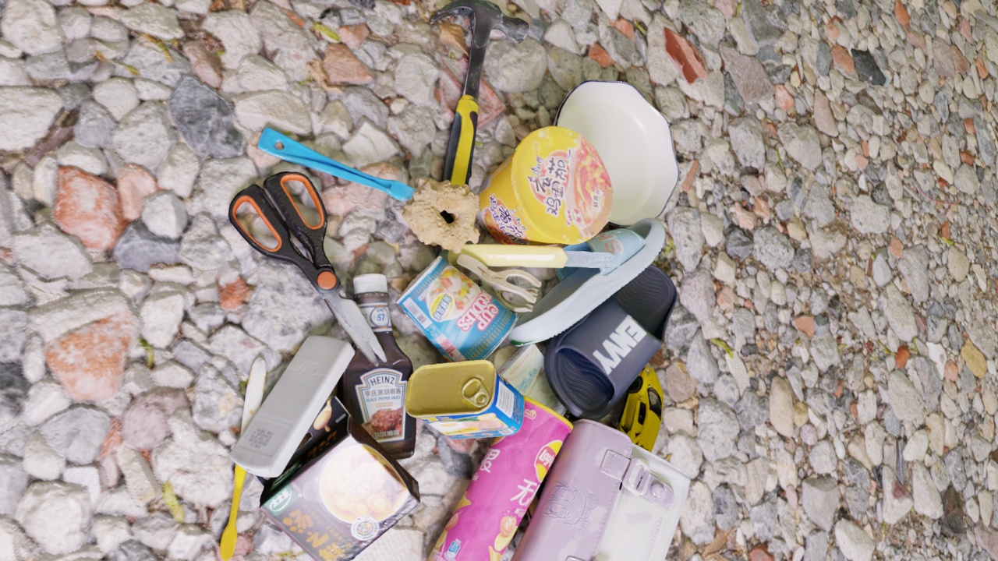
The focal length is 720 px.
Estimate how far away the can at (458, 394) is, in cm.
74.8
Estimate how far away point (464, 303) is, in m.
0.736
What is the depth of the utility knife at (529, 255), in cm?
81.8
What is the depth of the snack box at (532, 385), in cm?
85.4
